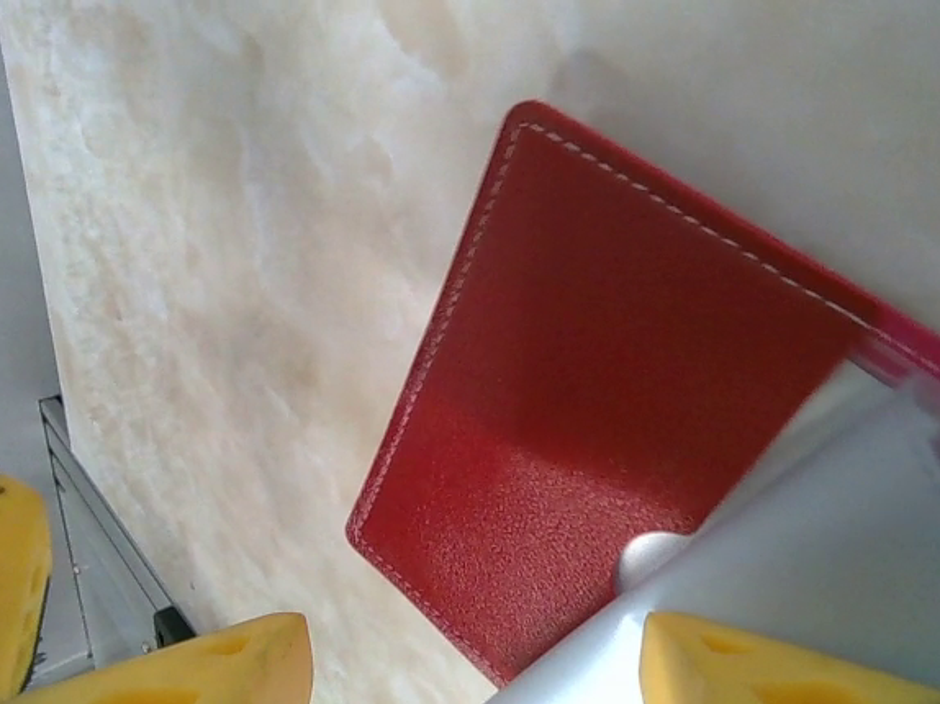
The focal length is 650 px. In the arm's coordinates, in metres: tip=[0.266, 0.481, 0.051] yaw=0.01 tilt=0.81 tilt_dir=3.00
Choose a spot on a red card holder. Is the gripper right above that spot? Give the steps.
Red card holder: pixel (626, 339)
Going straight down, the gripper lands at: (586, 569)
Gap right in the image ≈ 0.003 m
Gap up in the image ≈ 0.041 m
Image right, in the arm's axes = (cos(yaw), sin(yaw)) = (cos(0.01), sin(0.01)) = (1.000, 0.010)
Image up, in the arm's axes = (-sin(yaw), cos(yaw)) = (-0.010, 1.000)
Move = gap right · image right + gap up · image up = 0.003 · (1.000, 0.010) + 0.041 · (-0.010, 1.000) = (0.003, 0.041) m
Goal = tip + move = (0.266, 0.481) + (0.003, 0.041) = (0.269, 0.522) m
Distance to move = √(0.003² + 0.041²) = 0.041 m
Lined up (within 0.02 m)? 0.041 ≥ 0.02, so no
